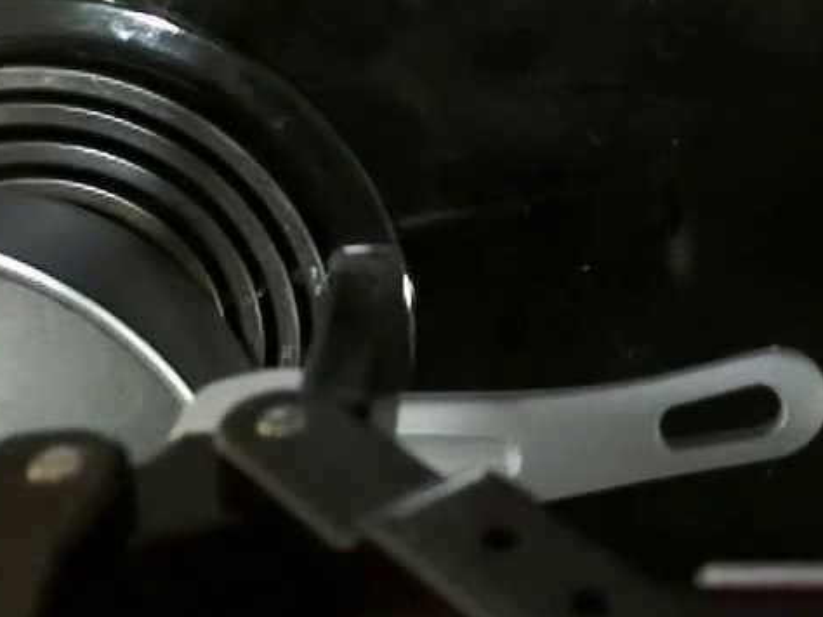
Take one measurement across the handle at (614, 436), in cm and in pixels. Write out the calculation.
Real span ≈ 2.7 cm
Edge pixels: (608, 385), (621, 485)
Span in pixels = √((621 − 608)² + (485 − 385)²) = 101 px
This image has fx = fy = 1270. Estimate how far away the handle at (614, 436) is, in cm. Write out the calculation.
Depth = focal length × real span / span in pixels = 1270 × 2.7 / 101 = 34.0 cm
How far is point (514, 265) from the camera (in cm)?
42.9
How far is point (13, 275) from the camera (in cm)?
32.3
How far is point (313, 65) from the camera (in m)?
0.411
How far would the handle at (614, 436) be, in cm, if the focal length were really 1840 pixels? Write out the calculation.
Depth = focal length × real span / span in pixels = 1840 × 2.7 / 101 = 49.2 cm
